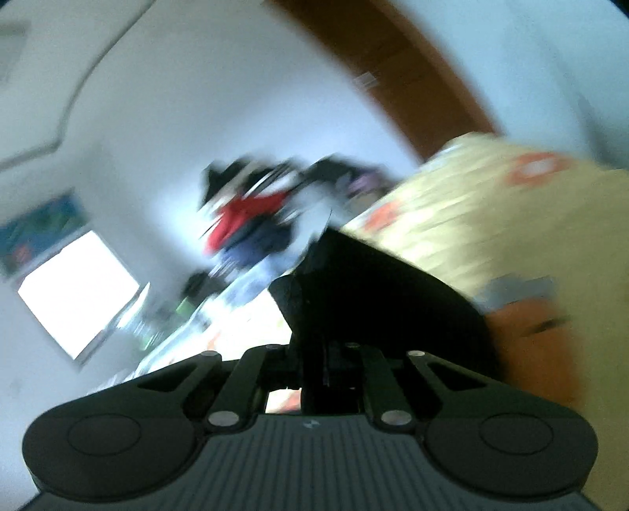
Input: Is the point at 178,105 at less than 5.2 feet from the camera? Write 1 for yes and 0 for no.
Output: 0
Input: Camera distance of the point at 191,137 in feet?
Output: around 7.8 feet
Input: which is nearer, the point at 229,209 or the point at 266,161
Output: the point at 229,209
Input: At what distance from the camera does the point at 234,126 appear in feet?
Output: around 7.6 feet
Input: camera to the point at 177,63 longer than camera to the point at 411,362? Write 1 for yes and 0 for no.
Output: 1
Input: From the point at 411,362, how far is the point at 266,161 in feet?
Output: around 8.2 feet
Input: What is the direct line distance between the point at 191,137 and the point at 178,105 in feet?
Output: around 1.1 feet
